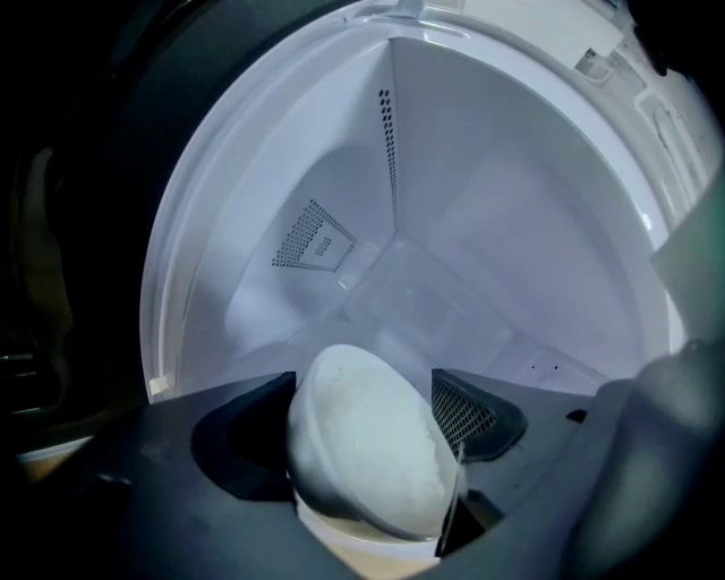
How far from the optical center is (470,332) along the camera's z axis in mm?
260

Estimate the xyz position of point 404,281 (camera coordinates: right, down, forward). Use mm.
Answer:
(65, -12, 275)

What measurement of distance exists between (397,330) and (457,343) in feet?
0.354

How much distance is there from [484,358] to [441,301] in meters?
0.134

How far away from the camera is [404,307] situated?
279mm

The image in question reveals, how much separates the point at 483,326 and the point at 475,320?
20 mm

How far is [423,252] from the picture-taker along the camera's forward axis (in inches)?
10.36

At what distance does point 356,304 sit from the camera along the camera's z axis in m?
0.287

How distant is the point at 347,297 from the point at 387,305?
2.72 inches

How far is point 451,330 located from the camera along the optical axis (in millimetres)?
268

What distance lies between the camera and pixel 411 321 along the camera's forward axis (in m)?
0.279

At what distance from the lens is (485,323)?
0.252 metres

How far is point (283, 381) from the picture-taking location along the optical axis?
0.223 feet

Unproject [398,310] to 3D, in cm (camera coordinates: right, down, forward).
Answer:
(5.5, 3.7, 28.1)

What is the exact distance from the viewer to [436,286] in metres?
0.266

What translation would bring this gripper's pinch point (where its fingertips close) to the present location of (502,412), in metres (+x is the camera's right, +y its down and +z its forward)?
(0.037, -0.012, -0.070)

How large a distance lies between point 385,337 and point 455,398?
0.741ft

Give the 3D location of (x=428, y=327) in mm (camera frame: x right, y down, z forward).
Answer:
(107, 66, 275)

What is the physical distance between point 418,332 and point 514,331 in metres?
0.170
